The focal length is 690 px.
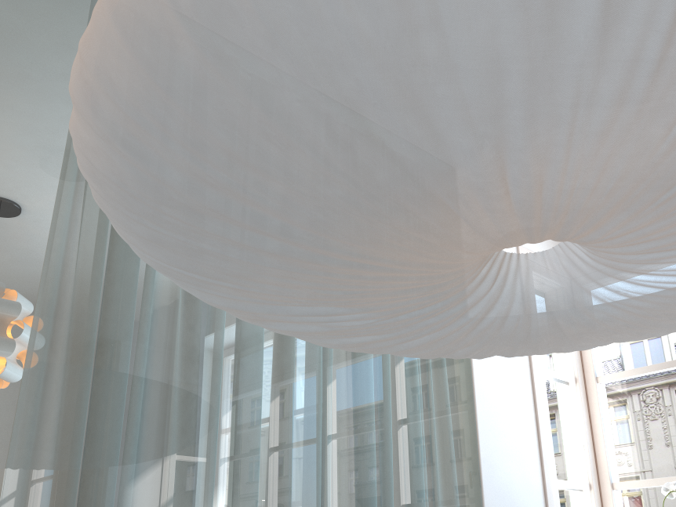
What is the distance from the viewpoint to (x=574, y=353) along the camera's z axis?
139 inches

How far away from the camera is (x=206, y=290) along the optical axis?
4.13 ft

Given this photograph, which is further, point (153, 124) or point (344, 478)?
point (344, 478)

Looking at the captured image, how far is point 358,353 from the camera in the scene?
8.10 ft

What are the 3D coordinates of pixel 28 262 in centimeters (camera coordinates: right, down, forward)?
(-78, 2, 177)

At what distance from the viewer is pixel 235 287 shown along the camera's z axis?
1183mm

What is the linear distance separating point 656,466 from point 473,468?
6264cm

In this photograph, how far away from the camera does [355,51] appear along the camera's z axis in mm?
702

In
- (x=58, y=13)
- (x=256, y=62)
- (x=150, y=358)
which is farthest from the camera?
(x=58, y=13)

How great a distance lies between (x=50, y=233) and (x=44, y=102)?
1.26ft

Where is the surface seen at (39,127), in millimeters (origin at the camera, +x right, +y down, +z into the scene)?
(-805, -338, 1922)

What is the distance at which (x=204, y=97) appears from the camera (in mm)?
797

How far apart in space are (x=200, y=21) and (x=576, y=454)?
38291 millimetres

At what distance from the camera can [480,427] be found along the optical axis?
281 centimetres

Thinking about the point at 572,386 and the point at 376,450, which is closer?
the point at 376,450

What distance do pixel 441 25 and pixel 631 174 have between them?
0.31m

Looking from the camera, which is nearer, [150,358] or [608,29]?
[608,29]

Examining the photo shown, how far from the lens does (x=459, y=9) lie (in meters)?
0.66

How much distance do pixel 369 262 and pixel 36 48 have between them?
4.71 ft

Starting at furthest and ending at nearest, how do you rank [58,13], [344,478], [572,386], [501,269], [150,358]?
[572,386], [344,478], [58,13], [150,358], [501,269]

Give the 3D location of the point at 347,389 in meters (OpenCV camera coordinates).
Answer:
(0.03, 0.47, 2.37)

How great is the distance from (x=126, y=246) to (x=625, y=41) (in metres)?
1.58

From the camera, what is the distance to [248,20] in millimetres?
714
